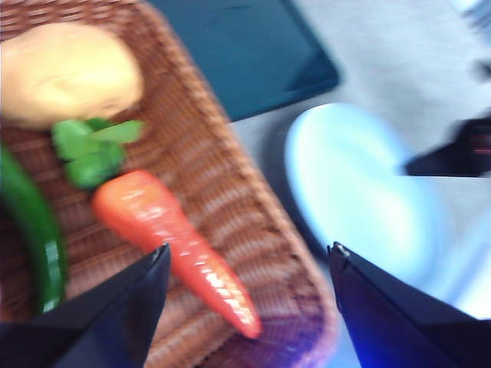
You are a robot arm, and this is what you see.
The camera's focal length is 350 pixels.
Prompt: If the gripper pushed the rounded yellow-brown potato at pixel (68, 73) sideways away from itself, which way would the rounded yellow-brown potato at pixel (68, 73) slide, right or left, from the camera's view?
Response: Left

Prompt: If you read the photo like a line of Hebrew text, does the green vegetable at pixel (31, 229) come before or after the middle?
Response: After

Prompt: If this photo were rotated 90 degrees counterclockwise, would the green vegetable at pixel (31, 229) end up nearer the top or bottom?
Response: Bottom

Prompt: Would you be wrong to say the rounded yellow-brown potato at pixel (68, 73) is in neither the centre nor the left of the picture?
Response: Yes

